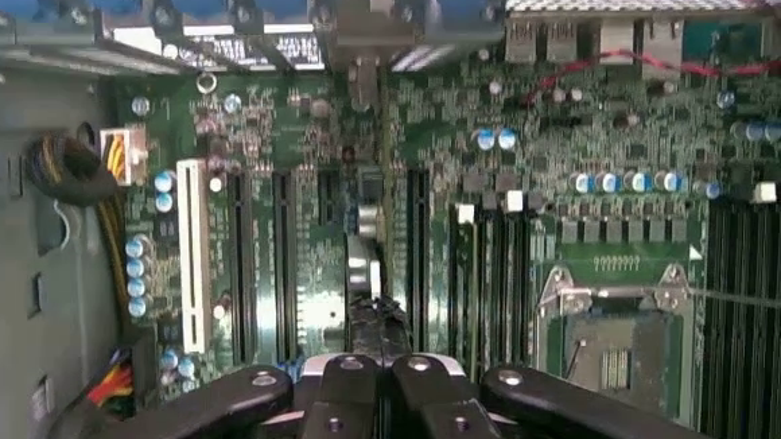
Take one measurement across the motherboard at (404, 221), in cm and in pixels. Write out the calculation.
Actual size ≈ 27.3 cm
Edges: (127, 221), (710, 221)
Size in pixels = 710 - 127 = 583 px
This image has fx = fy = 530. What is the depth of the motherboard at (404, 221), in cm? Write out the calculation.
Distance = focal length · actual size / size in pixels = 530 · 27.3 / 583 = 24.8 cm
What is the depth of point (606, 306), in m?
0.249
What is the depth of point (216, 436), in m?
0.090
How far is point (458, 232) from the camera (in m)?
0.246
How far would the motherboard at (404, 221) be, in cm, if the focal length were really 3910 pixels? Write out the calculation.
Distance = focal length · actual size / size in pixels = 3910 · 27.3 / 583 = 183.1 cm
